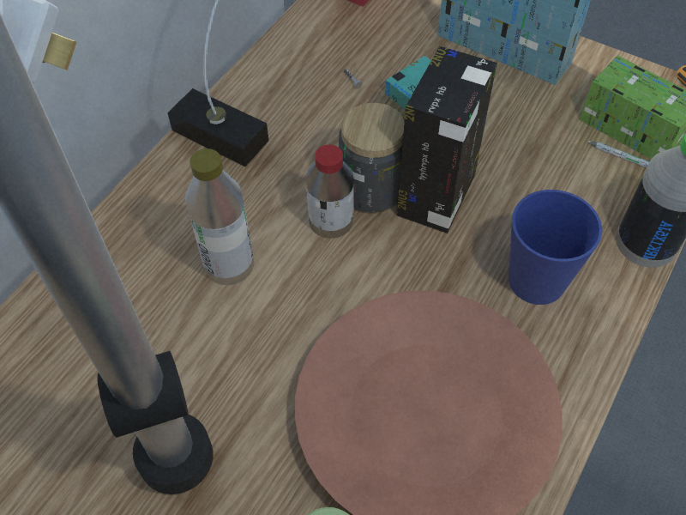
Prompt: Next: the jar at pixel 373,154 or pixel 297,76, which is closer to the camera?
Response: the jar at pixel 373,154

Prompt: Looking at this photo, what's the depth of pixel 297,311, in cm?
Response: approximately 88.6 centimeters

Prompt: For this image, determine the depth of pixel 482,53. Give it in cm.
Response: approximately 111.0 centimeters

